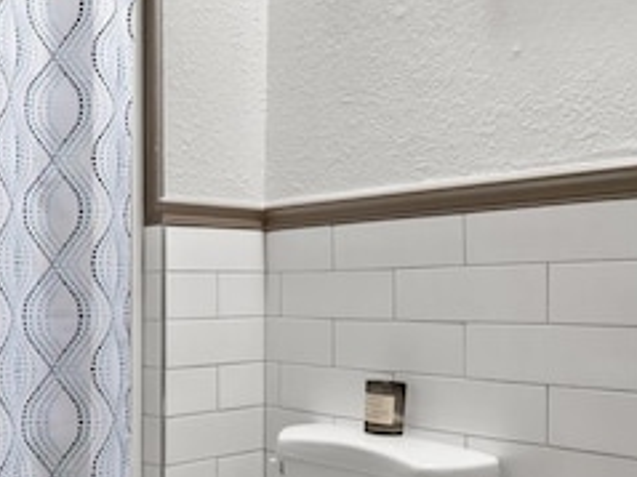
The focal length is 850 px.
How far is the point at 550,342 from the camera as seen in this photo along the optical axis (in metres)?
1.50

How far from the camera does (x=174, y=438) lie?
1.81m

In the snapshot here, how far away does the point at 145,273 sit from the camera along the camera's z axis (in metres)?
1.84

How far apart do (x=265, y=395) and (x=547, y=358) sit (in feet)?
2.39

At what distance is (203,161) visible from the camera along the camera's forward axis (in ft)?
6.24

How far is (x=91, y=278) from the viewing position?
5.48 feet

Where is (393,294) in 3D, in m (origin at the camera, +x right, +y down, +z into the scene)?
(0.14, 0.11, 1.73)

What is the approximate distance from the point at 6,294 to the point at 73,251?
0.56ft

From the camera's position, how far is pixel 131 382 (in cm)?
181

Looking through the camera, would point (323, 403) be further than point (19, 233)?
Yes

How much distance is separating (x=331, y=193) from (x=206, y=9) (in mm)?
512

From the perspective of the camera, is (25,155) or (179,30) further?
(179,30)

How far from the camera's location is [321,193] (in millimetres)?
1892

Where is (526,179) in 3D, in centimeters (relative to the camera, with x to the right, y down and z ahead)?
(35, -10, 153)

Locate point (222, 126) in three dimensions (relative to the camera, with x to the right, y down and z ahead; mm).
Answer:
(-224, -256, 1936)

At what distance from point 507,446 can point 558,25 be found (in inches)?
29.0

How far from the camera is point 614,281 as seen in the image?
1.43 metres

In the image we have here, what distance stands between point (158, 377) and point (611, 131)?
1.01 m

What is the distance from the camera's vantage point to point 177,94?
1.87 meters

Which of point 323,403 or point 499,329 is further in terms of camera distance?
point 323,403

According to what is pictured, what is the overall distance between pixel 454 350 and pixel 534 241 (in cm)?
26
